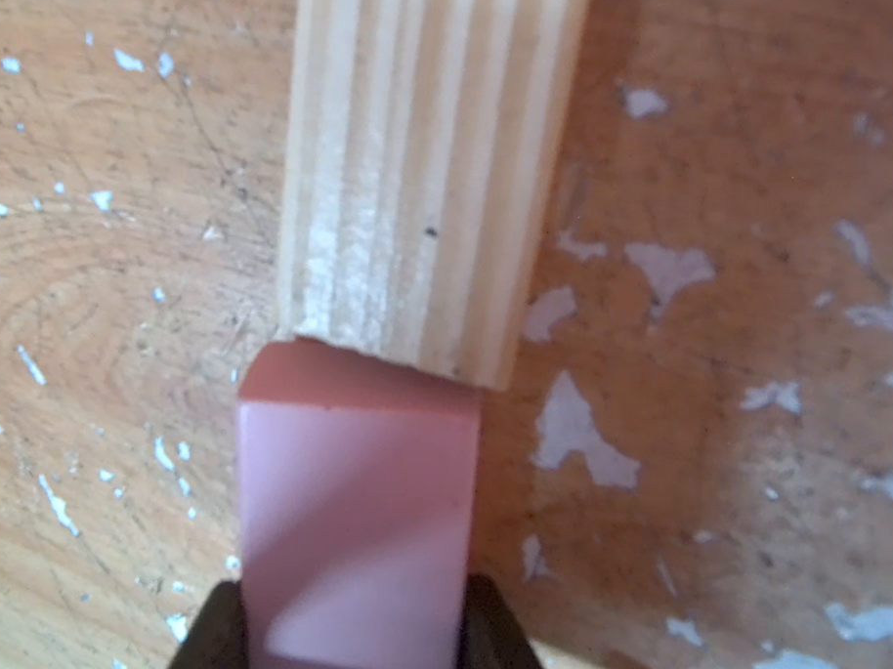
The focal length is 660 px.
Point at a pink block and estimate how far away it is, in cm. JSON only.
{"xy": [360, 436], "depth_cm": 7.8}
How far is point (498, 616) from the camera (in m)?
0.083
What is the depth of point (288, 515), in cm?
8.2
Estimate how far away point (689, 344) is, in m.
0.081
